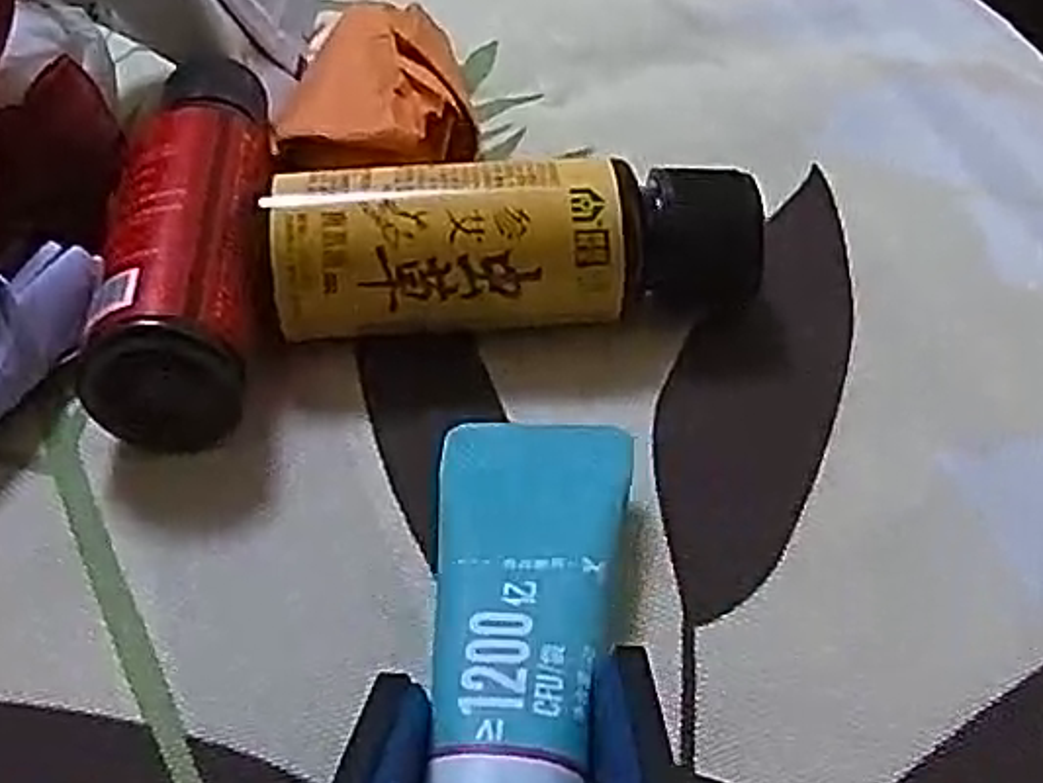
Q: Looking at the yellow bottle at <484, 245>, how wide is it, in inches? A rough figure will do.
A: I'd say 1 in.
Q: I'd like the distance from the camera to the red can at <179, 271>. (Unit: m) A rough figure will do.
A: It's roughly 0.15 m from the lens.
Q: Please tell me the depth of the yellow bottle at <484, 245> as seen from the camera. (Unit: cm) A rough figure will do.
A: Its depth is about 16 cm.
